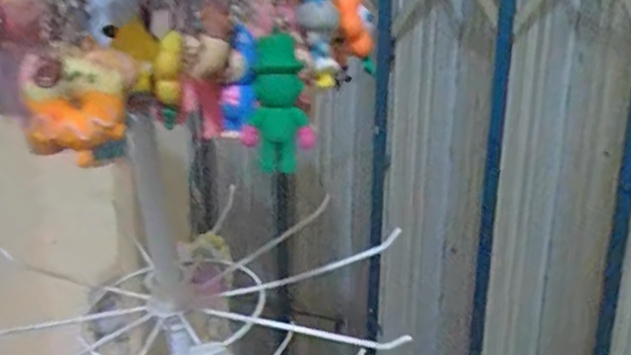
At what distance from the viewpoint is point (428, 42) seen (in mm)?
797

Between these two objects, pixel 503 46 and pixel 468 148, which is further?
pixel 468 148

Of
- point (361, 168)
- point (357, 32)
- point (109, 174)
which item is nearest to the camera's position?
point (357, 32)

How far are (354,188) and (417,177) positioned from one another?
0.13 metres

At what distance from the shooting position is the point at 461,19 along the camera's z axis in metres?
0.81

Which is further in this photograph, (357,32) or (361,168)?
(361,168)

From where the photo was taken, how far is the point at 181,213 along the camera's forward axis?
960mm

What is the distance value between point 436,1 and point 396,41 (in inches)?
3.37

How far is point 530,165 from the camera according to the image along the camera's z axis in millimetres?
780

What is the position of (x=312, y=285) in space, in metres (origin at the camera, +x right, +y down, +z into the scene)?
(-0.005, 0.178, 0.913)

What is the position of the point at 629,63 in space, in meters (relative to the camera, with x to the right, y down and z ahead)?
(0.380, -0.138, 0.670)

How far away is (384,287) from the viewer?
88.1 cm

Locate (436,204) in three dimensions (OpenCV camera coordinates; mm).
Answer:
(191, 43, 877)

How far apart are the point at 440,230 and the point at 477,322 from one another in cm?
16.1

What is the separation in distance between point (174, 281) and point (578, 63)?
62.2cm

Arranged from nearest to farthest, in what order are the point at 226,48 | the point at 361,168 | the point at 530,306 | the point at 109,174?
1. the point at 226,48
2. the point at 109,174
3. the point at 530,306
4. the point at 361,168

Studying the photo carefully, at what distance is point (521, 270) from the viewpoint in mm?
829

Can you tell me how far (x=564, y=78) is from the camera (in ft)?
2.50

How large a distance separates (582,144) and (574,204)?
0.301ft

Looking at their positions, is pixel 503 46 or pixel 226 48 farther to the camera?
pixel 503 46

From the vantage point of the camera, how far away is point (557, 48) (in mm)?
746

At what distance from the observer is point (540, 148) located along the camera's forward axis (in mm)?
776

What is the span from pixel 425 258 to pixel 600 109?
335mm
